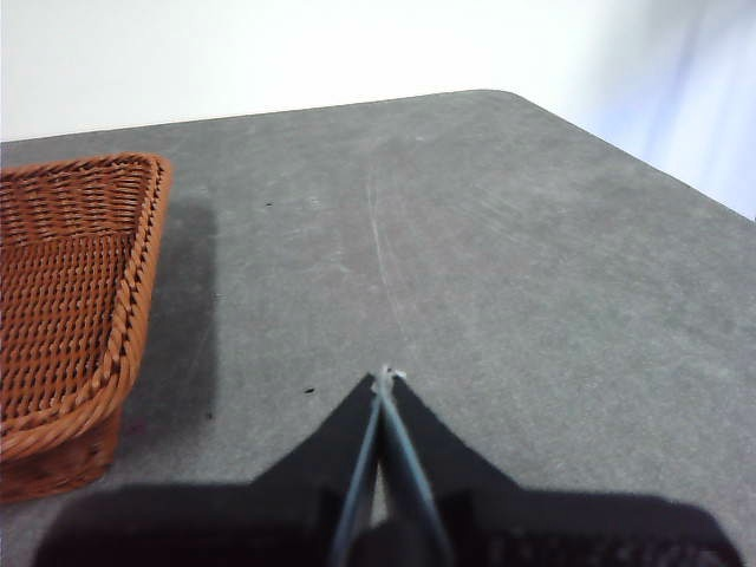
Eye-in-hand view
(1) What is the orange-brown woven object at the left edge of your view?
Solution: A wicker-style basket
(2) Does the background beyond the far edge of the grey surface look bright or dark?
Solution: Bright, almost washed out
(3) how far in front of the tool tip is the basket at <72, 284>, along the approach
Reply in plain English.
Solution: Measured along the approach axis, the fingertips are short of the basket at <72, 284> by 22.2 centimeters.
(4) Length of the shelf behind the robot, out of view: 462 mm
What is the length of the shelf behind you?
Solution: The shelf behind me is 462 mm long.
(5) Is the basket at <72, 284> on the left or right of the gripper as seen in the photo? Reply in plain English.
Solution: The lateral correction needed for the basket at <72, 284> is to the left.
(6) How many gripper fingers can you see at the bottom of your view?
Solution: Two
